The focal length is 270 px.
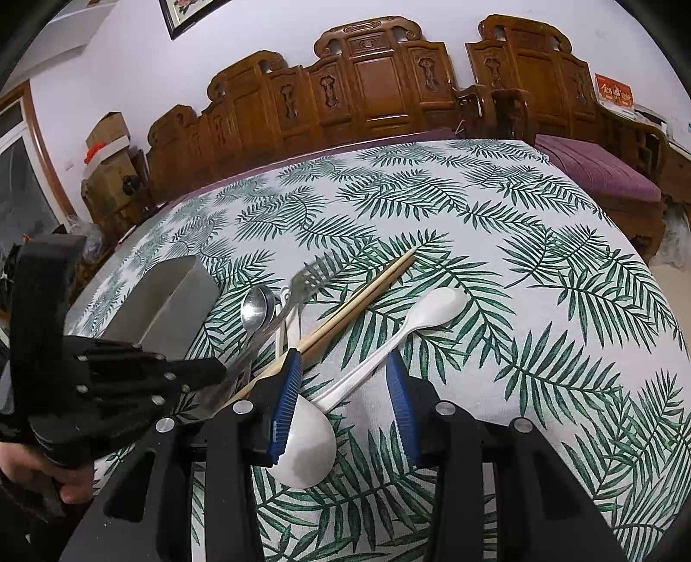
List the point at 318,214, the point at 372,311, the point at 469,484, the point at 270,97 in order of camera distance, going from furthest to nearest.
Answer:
the point at 270,97 > the point at 318,214 > the point at 372,311 > the point at 469,484

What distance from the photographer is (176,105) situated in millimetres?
1197

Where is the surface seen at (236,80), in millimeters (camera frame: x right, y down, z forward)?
(-605, -1191, 1052)

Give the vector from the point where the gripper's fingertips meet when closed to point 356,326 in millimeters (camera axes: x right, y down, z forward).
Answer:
(9, -8, 87)

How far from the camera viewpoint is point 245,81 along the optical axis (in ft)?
3.463

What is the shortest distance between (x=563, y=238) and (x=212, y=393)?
389 mm

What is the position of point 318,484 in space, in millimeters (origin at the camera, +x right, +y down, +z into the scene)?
(-16, 118, 132)

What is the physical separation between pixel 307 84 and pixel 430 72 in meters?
0.601

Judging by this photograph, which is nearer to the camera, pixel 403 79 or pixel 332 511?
pixel 332 511

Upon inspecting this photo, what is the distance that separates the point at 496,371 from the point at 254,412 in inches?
6.07

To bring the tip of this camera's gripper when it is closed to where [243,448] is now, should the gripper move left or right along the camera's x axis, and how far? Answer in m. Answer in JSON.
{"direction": "left", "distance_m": 0.030}

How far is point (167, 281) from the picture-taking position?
0.324 meters

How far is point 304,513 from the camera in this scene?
118 mm

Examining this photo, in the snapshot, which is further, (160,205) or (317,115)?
(160,205)

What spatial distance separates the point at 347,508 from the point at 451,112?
1.335 metres

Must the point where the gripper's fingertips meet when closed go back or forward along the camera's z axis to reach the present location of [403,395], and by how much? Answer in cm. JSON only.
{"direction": "back", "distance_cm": 3.8}

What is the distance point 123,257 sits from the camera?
623 millimetres

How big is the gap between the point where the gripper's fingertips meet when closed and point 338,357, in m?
0.071

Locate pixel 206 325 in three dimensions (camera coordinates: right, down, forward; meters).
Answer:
(-0.153, 0.037, 0.267)

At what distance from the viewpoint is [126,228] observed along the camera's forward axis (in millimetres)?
1396

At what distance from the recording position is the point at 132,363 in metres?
0.140

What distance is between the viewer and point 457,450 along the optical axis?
0.195 ft

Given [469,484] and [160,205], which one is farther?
[160,205]

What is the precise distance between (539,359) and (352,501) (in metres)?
0.156

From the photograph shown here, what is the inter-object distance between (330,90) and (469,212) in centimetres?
116.7

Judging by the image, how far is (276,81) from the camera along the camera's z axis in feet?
3.414

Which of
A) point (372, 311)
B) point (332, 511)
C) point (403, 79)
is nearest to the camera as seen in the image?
point (332, 511)
